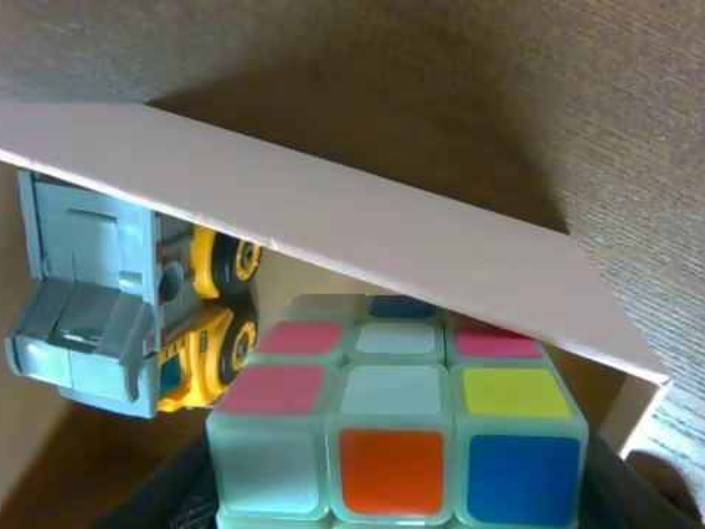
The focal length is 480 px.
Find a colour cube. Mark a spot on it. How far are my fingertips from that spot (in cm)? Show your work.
Where the fingertips would meet: at (372, 437), depth ≈ 9.5 cm
Colour cube: at (265, 450), depth ≈ 7.6 cm
Ahead = object depth − fingertip depth = 7.6 − 9.5 = -1.9 cm
Right of the fingertips ≈ -1.7 cm
Down from the fingertips ≈ -0.5 cm
Straight-line distance = √(ahead² + right² + down²) = √((-1.9)² + (-1.7)² + (-0.5)²) = 2.6 cm
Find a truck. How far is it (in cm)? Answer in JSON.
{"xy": [134, 332], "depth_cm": 14.8}
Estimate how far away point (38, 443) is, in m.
0.206
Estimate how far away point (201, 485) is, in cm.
8.1
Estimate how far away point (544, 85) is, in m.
0.171
